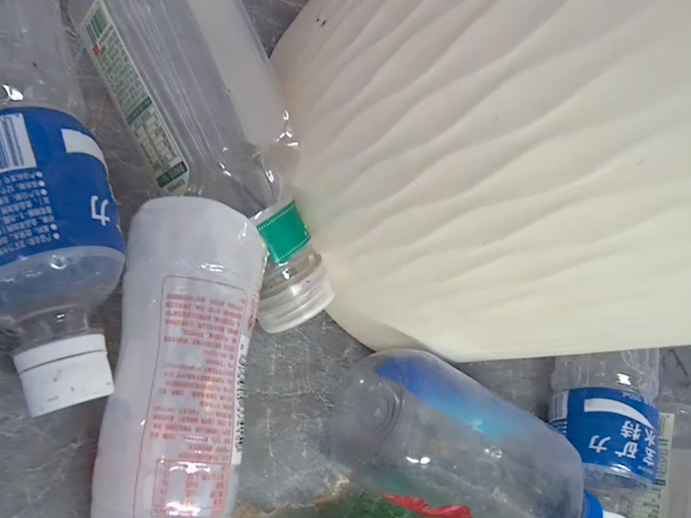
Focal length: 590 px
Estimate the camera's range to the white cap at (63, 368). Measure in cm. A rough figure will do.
20
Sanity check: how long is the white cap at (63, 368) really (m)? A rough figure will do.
0.03
